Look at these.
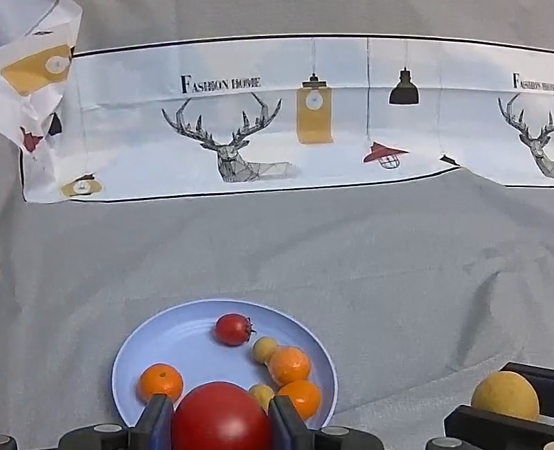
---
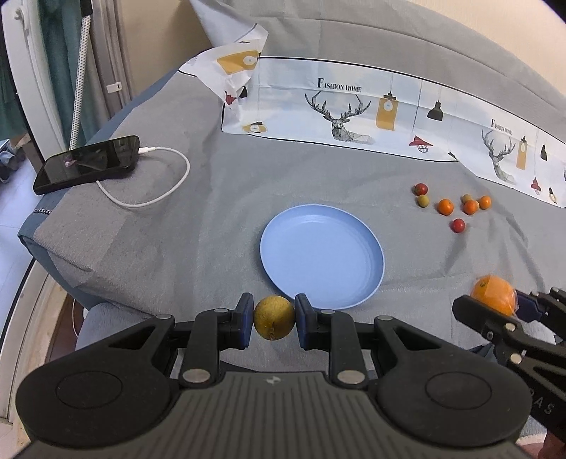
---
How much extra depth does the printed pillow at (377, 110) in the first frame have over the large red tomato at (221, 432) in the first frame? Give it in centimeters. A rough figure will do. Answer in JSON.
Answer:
{"value_cm": 74}
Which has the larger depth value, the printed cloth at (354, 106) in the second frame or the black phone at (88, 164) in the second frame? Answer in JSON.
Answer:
{"value": "printed cloth"}
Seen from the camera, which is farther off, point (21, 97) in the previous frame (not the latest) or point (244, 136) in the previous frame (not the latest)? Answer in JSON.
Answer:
{"value": "point (244, 136) in the previous frame (not the latest)"}
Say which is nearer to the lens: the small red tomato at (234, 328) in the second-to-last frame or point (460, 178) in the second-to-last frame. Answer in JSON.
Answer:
{"value": "small red tomato at (234, 328) in the second-to-last frame"}
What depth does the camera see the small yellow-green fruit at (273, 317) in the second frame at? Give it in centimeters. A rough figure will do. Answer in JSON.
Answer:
{"value_cm": 13}
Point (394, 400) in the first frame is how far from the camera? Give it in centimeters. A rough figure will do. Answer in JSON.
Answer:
{"value_cm": 44}
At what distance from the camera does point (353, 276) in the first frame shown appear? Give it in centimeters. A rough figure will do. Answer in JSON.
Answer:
{"value_cm": 59}
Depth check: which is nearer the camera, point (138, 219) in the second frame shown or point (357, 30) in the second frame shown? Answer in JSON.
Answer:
{"value": "point (138, 219) in the second frame shown"}
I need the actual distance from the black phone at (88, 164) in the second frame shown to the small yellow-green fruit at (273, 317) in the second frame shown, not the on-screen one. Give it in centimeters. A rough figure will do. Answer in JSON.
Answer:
{"value_cm": 30}
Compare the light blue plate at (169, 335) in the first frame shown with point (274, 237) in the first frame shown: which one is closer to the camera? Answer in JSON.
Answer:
{"value": "light blue plate at (169, 335) in the first frame shown"}
